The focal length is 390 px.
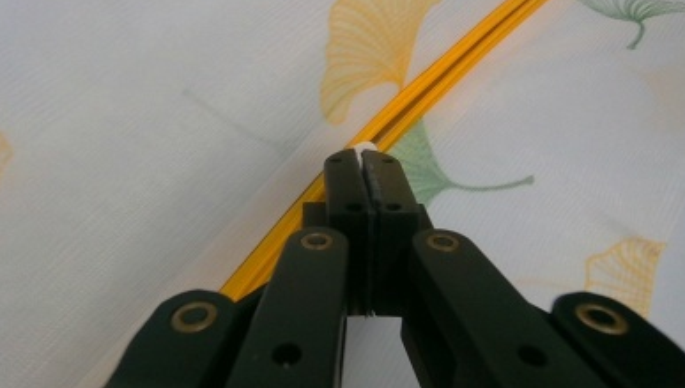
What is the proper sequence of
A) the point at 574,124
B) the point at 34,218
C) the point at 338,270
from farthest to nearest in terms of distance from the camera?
the point at 574,124, the point at 34,218, the point at 338,270

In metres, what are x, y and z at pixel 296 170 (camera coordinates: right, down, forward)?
(-0.013, -0.006, 0.107)

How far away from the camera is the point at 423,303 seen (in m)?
0.069

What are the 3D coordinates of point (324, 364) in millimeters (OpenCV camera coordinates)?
(-2, 20, 46)

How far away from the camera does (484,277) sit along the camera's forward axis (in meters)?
0.062

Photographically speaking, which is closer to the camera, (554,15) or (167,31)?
(167,31)

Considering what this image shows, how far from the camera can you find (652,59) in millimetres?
172

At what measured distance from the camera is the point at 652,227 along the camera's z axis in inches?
5.84

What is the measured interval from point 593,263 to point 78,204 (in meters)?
0.158

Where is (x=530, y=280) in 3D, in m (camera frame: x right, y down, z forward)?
(0.060, 0.028, 0.123)

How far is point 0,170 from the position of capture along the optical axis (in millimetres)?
86

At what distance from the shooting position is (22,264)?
8.5 centimetres

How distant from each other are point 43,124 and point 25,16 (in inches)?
1.13

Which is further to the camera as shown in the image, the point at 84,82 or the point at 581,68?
the point at 581,68

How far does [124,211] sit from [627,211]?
169 millimetres

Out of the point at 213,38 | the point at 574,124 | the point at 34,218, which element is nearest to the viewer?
the point at 34,218

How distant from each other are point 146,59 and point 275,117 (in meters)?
0.038

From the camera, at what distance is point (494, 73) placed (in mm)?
141

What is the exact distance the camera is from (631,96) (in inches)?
6.37

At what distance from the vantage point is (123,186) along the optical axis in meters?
0.096

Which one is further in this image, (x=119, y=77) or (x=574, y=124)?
(x=574, y=124)

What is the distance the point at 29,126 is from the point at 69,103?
0.010 m
